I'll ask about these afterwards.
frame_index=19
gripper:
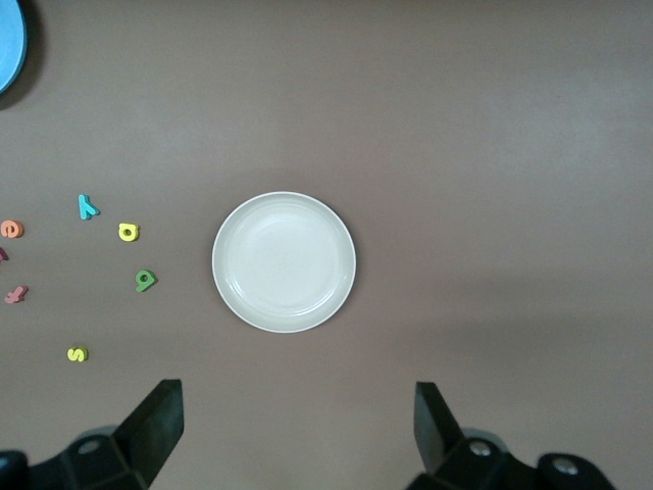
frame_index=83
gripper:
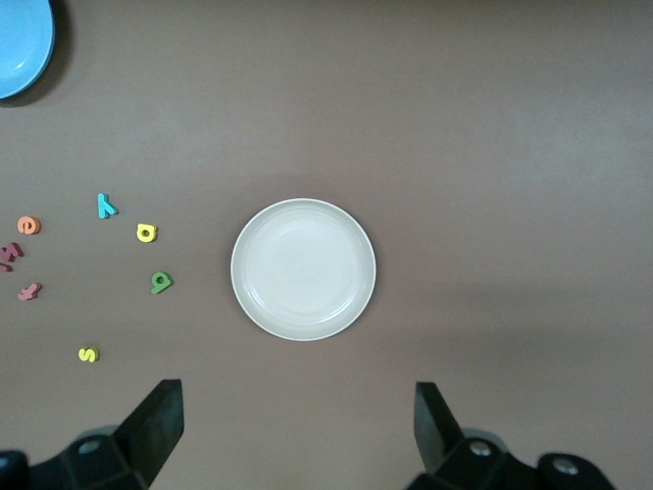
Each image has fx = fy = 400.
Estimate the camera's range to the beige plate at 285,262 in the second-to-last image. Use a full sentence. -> The distance between the lens and the beige plate at 285,262 in the second-to-last image is 56.6 centimetres.
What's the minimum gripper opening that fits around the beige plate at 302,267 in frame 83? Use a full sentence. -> Edge to edge, the beige plate at 302,267 in frame 83 spans 19.9 centimetres.
